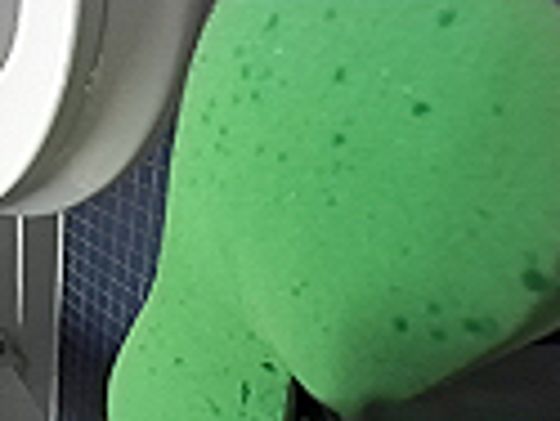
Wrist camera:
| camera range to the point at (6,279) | 92.9cm. |
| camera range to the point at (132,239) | 91.1cm. |
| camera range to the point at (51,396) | 117.7cm. |
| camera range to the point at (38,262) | 99.1cm. |
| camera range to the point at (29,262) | 96.6cm. |
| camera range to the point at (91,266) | 101.5cm. |
